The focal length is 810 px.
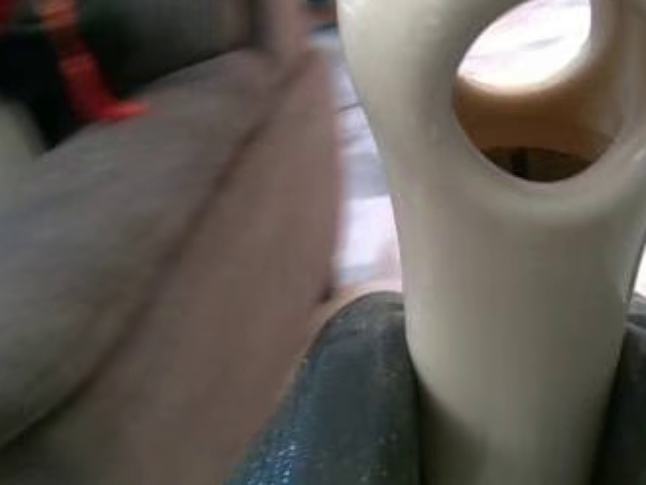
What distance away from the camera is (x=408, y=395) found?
0.236 ft

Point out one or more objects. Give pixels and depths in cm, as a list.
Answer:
- broom [522,215]: 6.1 cm

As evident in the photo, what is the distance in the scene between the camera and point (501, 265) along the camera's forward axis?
0.207 ft

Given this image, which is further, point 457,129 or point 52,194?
point 52,194

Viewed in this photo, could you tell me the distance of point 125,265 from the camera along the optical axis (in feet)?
2.78

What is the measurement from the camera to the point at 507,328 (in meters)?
0.07

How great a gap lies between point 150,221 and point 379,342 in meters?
0.81

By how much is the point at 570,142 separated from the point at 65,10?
90.4 centimetres

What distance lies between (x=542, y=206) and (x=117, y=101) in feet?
3.29

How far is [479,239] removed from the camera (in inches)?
2.47

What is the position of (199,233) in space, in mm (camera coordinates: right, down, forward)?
(-130, -9, 904)

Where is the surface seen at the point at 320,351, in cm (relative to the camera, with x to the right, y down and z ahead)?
(0.0, 1.1, 8.0)

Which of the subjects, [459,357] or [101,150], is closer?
[459,357]

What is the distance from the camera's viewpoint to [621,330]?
0.07 meters

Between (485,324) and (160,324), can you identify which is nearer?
(485,324)

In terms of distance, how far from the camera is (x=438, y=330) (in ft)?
0.23

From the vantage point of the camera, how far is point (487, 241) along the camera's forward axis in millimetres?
62
